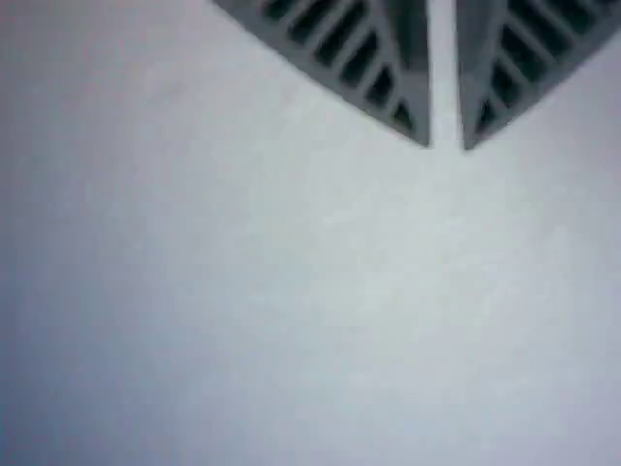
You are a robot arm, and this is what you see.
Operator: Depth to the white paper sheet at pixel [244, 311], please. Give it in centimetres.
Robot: That's 18.6 centimetres.
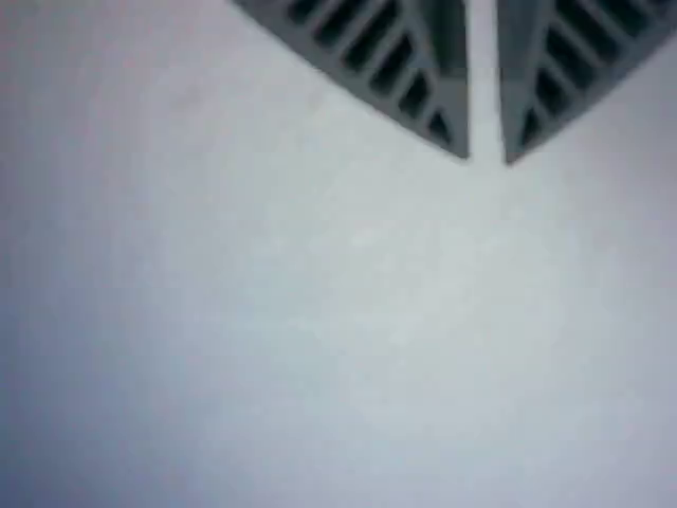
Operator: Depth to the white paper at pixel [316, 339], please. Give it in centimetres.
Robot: That's 18.4 centimetres.
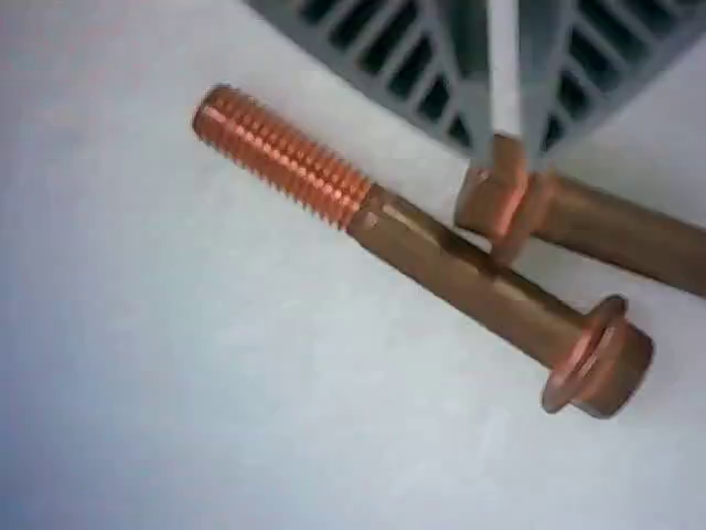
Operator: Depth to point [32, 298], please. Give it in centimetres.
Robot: That's 17.3 centimetres.
